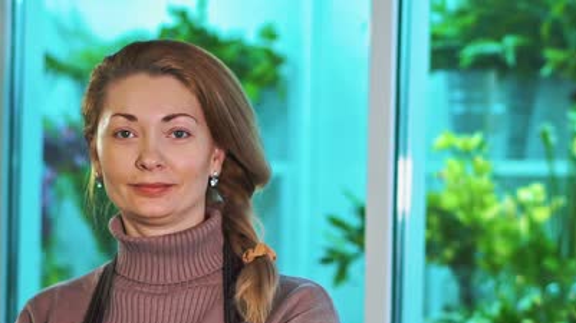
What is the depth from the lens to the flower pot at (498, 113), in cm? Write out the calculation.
Edges: (447, 90), (538, 90)
Real size parallel to the image plane ≈ 20.8 cm
Size in the image = 538 - 447 = 91 px
Focal length ≈ 1250 px
Depth = focal length * real size / size in the image = 1250 * 20.8 / 91 = 285.7 cm
